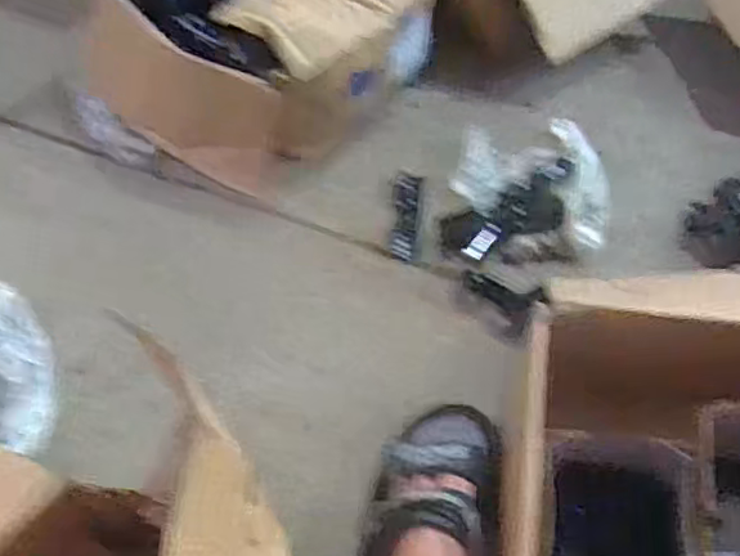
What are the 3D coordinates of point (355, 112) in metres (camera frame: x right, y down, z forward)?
(-0.015, -0.195, 0.946)

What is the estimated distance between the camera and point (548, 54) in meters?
1.032

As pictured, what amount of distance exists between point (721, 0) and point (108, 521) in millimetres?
982

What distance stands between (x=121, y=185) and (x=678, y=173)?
0.669 m

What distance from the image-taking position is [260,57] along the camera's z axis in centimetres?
91.1

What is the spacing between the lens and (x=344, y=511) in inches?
26.45

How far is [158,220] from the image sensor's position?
0.926m

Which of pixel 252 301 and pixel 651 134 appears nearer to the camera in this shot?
pixel 252 301

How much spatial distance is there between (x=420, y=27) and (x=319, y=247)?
0.352 metres

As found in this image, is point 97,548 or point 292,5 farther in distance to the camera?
point 292,5

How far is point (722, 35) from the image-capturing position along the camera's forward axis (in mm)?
1020

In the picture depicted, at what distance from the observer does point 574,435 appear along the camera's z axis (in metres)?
0.605

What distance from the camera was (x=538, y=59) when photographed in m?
1.042

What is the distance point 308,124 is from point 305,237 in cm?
14.2

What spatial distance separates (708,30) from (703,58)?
0.037 metres

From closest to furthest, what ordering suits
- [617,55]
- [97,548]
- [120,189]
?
1. [97,548]
2. [120,189]
3. [617,55]

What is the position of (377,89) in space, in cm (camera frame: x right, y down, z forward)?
(1.2, -22.7, 96.2)

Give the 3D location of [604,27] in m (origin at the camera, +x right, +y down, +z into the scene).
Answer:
(0.324, -0.344, 1.069)

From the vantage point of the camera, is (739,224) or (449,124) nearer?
(739,224)

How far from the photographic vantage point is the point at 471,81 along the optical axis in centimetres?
107.6

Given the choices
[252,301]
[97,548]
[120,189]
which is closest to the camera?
[97,548]

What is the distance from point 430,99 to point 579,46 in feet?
0.700

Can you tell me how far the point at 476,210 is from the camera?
2.975 feet
